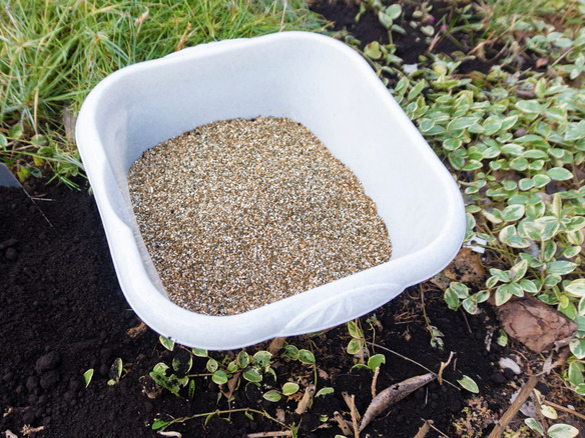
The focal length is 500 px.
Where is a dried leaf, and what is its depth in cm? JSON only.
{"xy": [536, 324], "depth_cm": 38.1}
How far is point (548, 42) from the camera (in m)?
0.542
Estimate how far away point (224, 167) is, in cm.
44.1
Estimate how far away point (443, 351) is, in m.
0.377
